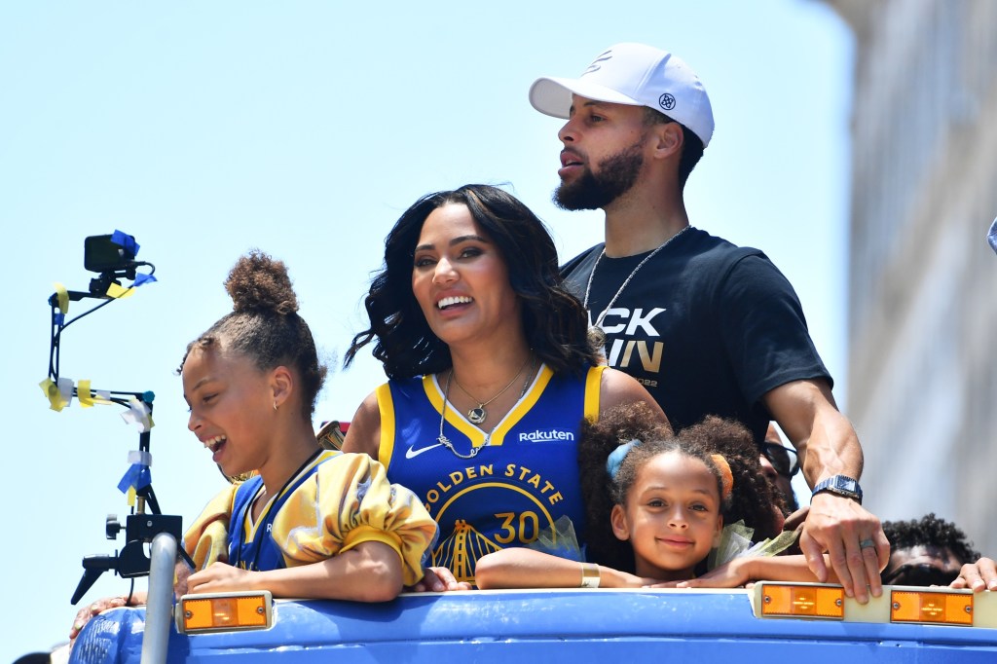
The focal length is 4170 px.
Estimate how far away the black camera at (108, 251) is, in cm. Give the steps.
Edge pixels: (84, 251), (138, 251)
Physical size ≈ 14.4 cm
Apparent size = 138 - 84 = 54 px
Depth = focal length · physical size / apparent size = 4170 · 14.4 / 54 = 1112.0 cm
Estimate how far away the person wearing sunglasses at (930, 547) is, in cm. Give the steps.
Edge pixels: (881, 574), (992, 579)
Physical size ≈ 38.9 cm
Apparent size = √((992 - 881)² + (579 - 574)²) = 111 px
Depth = focal length · physical size / apparent size = 4170 · 38.9 / 111 = 1461.4 cm
